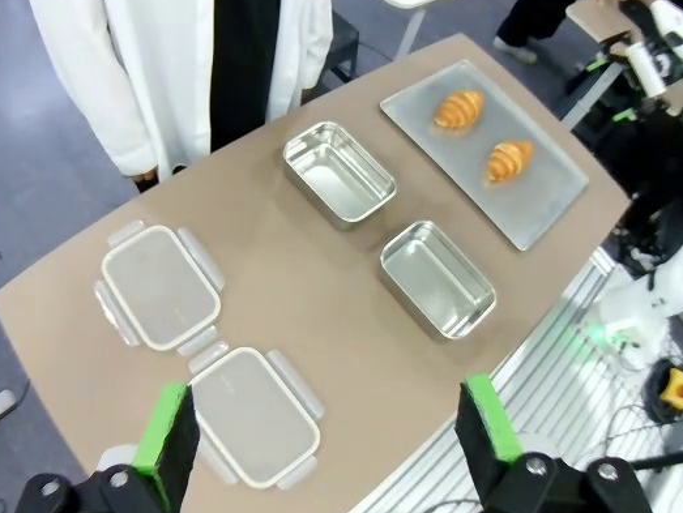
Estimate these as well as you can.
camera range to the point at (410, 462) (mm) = 789
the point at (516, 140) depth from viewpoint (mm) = 978
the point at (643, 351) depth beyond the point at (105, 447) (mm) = 352
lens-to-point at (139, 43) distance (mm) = 579
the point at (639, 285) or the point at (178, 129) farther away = point at (639, 285)
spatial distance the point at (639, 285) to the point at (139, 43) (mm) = 1055
